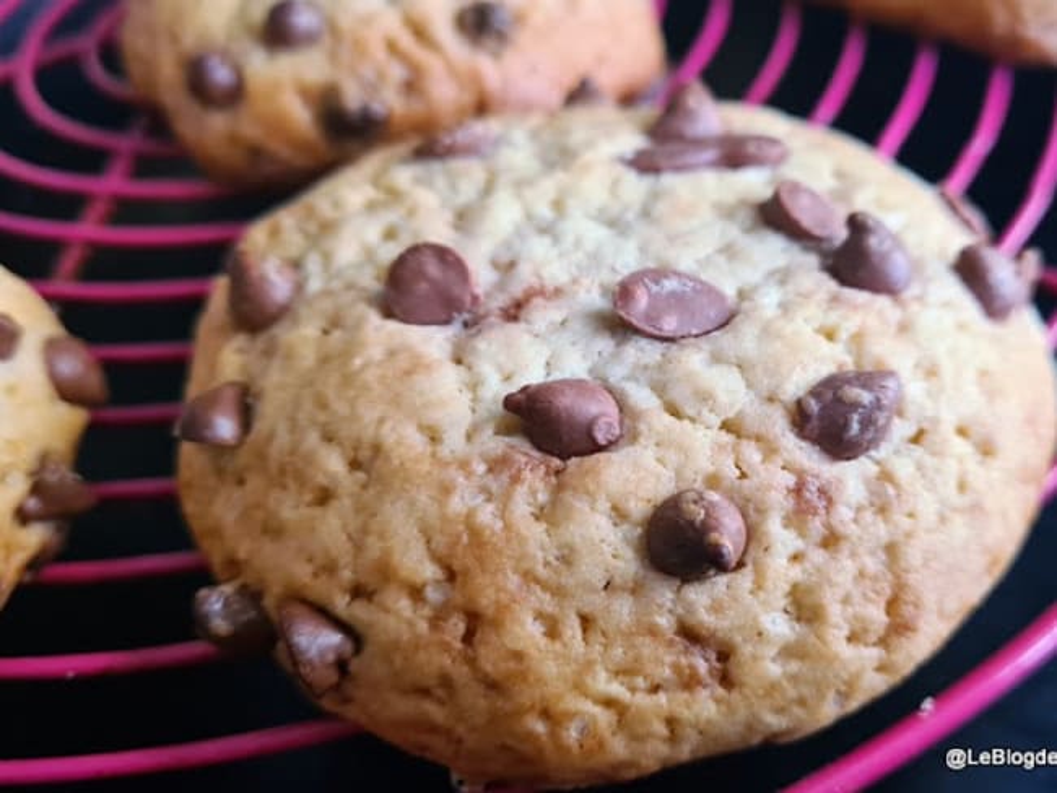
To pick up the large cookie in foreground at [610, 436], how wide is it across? 78 millimeters
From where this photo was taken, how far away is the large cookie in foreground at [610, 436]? 178 millimeters
